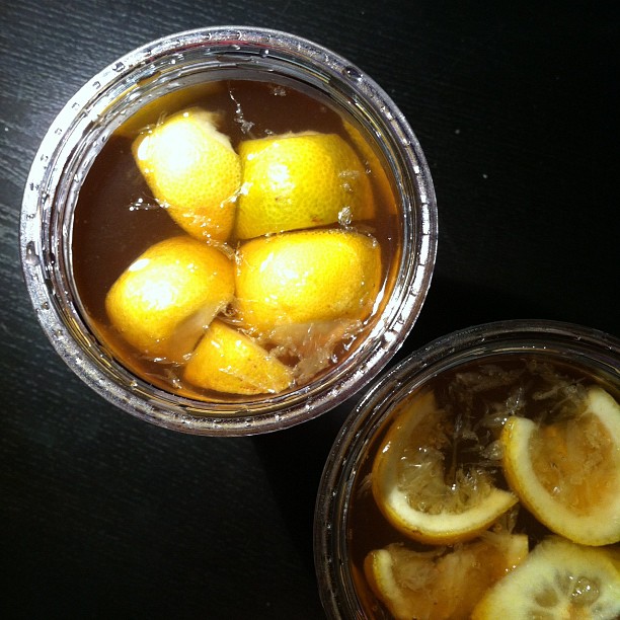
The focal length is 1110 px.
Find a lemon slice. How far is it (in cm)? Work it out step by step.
Pixel: (569, 470)
Edges: (559, 419), (586, 543)
Size in pixels = sqrt((586 - 559)^2 + (543 - 419)^2) = 127 px
Actual size ≈ 3.2 cm
Distance = focal length * actual size / size in pixels = 1110 * 3.2 / 127 = 28.0 cm
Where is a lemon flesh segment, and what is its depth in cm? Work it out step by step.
Pixel: (427, 480)
Edges: (392, 423), (471, 537)
Size in pixels = sqrt((471 - 392)^2 + (537 - 423)^2) = 139 px
Actual size ≈ 3.5 cm
Distance = focal length * actual size / size in pixels = 1110 * 3.5 / 139 = 27.9 cm
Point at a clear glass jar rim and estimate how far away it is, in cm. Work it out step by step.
Pixel: (84, 345)
Edges: (142, 418), (285, 32)
Size in pixels = sqrt((285 - 142)^2 + (418 - 32)^2) = 412 px
Actual size ≈ 9.9 cm
Distance = focal length * actual size / size in pixels = 1110 * 9.9 / 412 = 26.7 cm
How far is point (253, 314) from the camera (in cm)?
26.5
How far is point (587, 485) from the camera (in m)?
0.279
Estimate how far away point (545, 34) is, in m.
0.301
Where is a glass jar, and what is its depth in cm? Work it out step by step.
Pixel: (145, 88)
Edges: (26, 277), (421, 152)
Size in pixels = sqrt((421 - 26)^2 + (277 - 152)^2) = 414 px
Actual size ≈ 10.0 cm
Distance = focal length * actual size / size in pixels = 1110 * 10.0 / 414 = 26.8 cm
